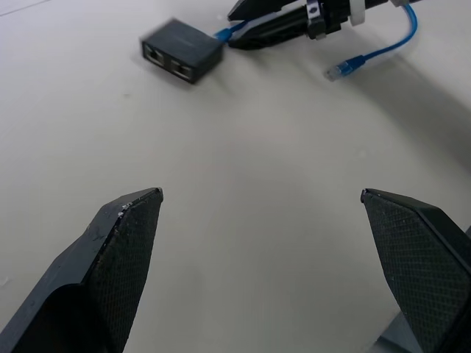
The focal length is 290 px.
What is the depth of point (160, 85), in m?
0.220
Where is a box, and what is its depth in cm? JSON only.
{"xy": [180, 51], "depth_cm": 22.0}
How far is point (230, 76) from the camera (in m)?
0.234
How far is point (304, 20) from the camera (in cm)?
23.6
